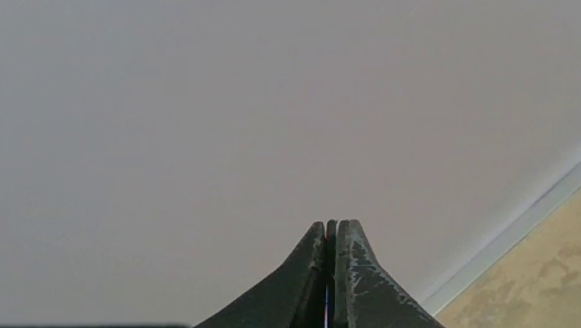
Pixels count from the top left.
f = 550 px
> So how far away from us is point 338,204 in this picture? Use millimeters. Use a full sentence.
Point 338,204 is at a depth of 500 millimetres.
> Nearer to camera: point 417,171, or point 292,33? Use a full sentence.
Between point 292,33 and point 417,171, the nearer to the camera turns out to be point 292,33.
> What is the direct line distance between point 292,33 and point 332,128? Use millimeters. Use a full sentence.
The distance from point 292,33 to point 332,128 is 92 millimetres.
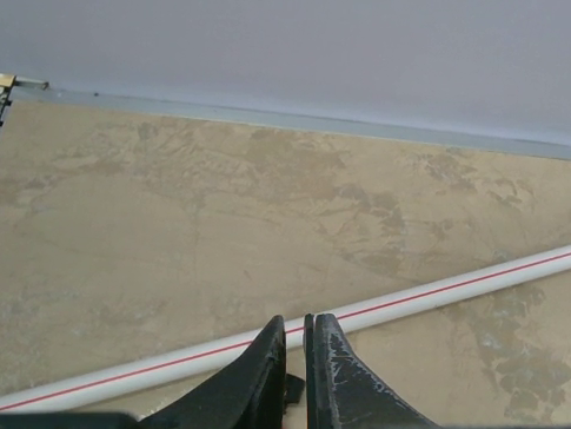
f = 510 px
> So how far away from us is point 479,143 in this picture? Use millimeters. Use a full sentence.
Point 479,143 is at a depth of 608 millimetres.
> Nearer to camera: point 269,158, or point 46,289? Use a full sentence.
Between point 46,289 and point 269,158, the nearer to the camera turns out to be point 46,289.
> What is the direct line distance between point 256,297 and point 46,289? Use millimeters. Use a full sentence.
The distance from point 256,297 to point 46,289 is 196 millimetres.
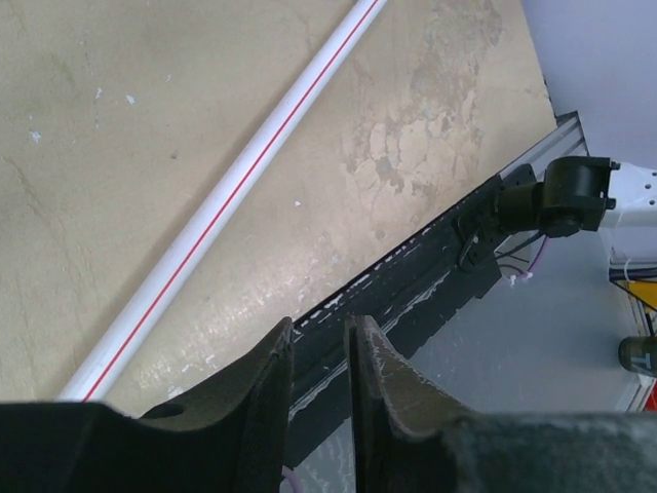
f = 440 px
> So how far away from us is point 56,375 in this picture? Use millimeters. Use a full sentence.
Point 56,375 is at a depth of 311 millimetres.
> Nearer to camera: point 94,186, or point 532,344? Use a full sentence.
Between point 532,344 and point 94,186, the nearer to the camera turns out to be point 94,186.
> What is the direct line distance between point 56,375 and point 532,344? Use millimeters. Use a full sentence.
The distance from point 56,375 to point 532,344 is 581 millimetres.
